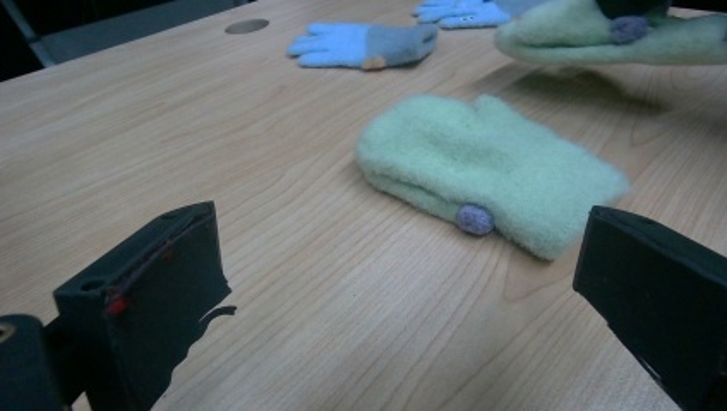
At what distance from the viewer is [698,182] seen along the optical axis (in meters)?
0.175

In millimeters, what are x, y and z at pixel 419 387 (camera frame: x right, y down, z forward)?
(18, 58, 118)

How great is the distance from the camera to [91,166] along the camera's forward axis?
0.232 m

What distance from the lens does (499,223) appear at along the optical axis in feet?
0.502

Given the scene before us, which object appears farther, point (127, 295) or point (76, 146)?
point (76, 146)

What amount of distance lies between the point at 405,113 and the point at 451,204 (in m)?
0.056

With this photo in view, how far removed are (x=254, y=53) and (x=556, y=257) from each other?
0.319 metres

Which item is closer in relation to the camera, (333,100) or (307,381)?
(307,381)

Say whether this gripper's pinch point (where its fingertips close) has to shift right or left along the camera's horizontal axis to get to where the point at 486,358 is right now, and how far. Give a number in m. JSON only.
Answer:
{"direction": "right", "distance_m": 0.031}

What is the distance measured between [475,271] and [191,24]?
0.457 m

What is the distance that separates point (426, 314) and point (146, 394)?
0.311 ft

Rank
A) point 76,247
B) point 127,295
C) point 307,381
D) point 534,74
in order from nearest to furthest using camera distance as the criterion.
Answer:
1. point 127,295
2. point 307,381
3. point 76,247
4. point 534,74

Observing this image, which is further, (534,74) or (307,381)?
(534,74)

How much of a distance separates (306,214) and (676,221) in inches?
6.47

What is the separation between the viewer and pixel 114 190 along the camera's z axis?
0.210 metres

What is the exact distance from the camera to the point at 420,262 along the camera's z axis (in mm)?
155

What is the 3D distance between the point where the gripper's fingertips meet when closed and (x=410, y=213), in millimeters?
64

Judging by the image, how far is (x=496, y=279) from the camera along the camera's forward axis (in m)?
0.146

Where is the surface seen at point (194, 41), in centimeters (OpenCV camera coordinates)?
(-17.9, -17.4, 39.3)

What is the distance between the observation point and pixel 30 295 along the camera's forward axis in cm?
16.0

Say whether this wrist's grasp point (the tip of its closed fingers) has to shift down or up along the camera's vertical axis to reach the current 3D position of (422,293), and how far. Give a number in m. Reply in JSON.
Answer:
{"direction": "down", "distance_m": 0.026}

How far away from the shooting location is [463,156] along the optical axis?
0.172 m

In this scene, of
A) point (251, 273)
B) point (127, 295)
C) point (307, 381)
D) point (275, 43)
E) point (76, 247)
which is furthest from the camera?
point (275, 43)

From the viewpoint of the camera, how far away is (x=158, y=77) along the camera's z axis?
0.331 m

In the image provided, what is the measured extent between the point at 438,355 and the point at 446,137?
0.100m

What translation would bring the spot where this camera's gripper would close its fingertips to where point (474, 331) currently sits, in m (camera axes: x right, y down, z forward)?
(0.029, 0.037, 0.017)

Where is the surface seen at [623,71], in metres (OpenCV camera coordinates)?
(0.184, -0.096, 0.261)
